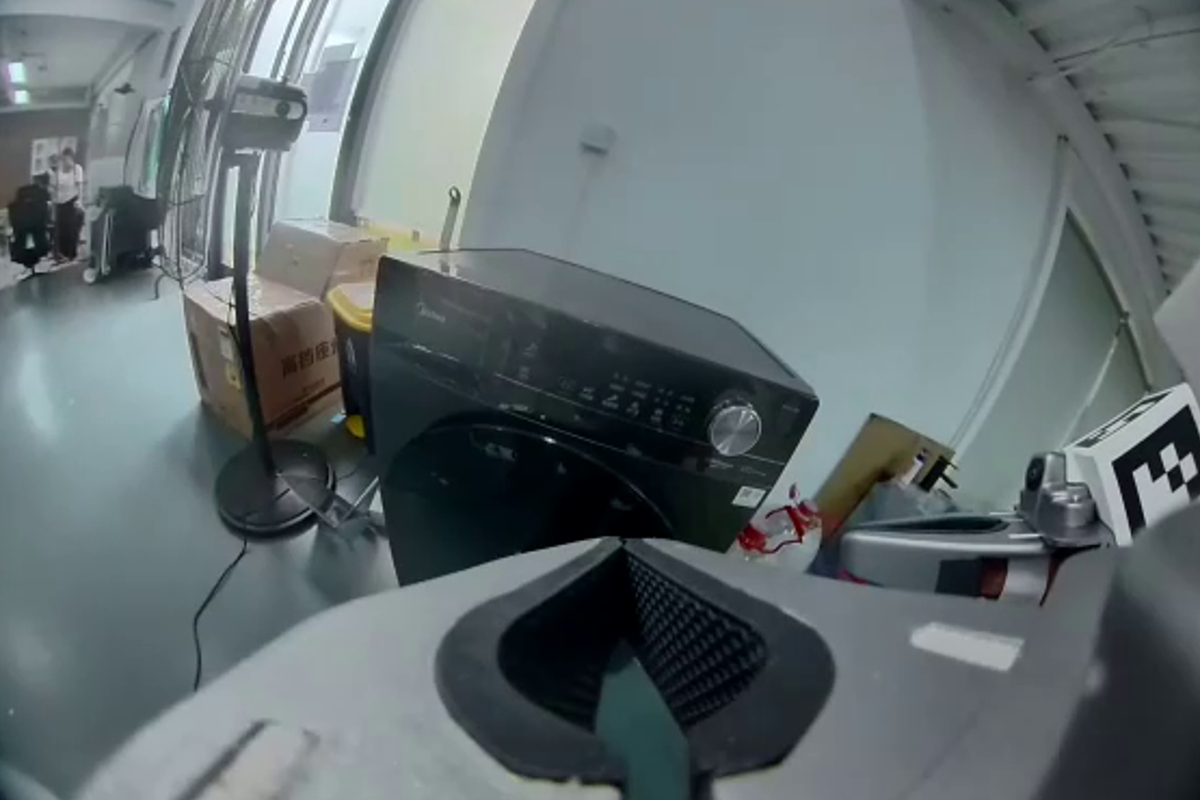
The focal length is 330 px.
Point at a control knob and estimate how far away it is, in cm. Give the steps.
Position in the image: (736, 424)
Edges: (711, 444), (755, 411)
Size in pixels = √((755 − 711)² + (444 − 411)²) = 55 px
True size ≈ 6.0 cm
Depth = focal length × true size ÷ size in pixels = 330 × 6.0 ÷ 55 = 36.0 cm
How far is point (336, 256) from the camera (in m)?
0.924
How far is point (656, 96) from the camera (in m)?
0.794
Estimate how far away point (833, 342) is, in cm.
100.8
